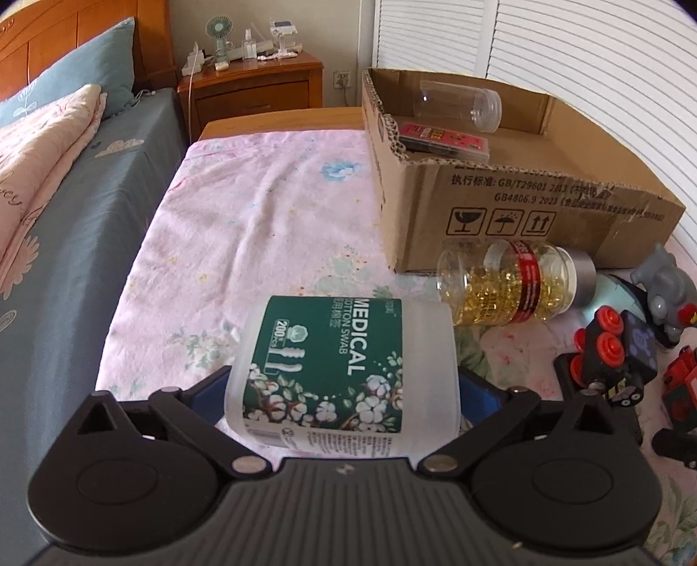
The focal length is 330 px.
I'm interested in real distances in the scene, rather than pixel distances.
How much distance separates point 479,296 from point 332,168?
0.604 feet

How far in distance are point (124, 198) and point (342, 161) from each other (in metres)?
0.405

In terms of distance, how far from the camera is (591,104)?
38.6 cm

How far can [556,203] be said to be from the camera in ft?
0.488

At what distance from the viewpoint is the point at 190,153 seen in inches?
11.91

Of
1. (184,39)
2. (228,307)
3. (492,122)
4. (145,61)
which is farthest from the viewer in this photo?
(184,39)

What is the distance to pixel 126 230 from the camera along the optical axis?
433 millimetres

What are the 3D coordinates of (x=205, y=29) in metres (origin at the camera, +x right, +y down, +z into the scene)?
(-0.490, -0.929, 0.784)

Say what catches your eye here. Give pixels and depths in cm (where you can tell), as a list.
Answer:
- open cardboard box (522,209): 15.3 cm
- clear jar (458,104)
- white cotton swab tub (343,370): 10.0 cm
- red packet (444,139): 25.8 cm
- nightstand (257,82): 84.6 cm

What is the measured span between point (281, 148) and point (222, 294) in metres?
0.183

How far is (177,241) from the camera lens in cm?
21.4

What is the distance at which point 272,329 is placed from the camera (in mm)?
112

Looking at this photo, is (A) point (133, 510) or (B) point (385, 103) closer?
(A) point (133, 510)

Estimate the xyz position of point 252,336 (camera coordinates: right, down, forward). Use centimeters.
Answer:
(-3.3, 1.6, 11.2)

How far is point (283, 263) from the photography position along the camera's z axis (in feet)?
0.654

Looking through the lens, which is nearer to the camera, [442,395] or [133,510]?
[133,510]

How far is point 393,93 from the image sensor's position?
0.313 m

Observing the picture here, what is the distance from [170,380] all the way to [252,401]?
0.078m
